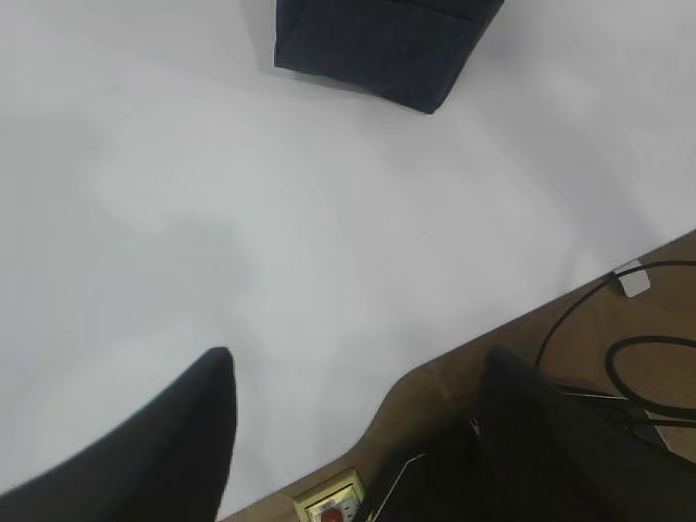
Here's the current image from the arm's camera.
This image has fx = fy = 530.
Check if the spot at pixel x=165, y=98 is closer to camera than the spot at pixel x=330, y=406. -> No.
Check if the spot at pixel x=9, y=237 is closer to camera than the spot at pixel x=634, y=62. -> Yes.
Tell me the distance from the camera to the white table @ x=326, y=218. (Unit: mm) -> 279 millimetres.
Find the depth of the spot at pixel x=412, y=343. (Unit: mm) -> 262 millimetres.
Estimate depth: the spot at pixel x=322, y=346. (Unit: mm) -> 258 millimetres.
